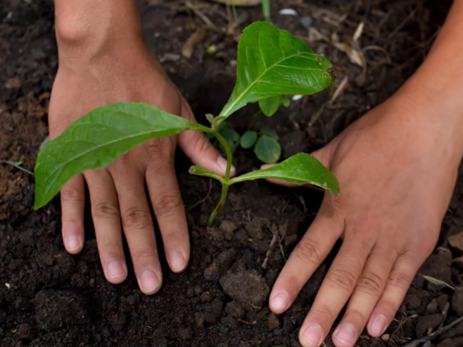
Q1. Find the distance between the large green leaf @ (99, 143) and the camera. Roughly is fine.
A1. Depth: 44 centimeters.

Q2. Find the distance between the green stem @ (225, 179) and the camera. Roughly is fine.
A2. Depth: 52 centimeters.

Q3. Find the distance between the point at (376, 61) and the camera. Roughly is fine.
A3. Depth: 77 centimeters.

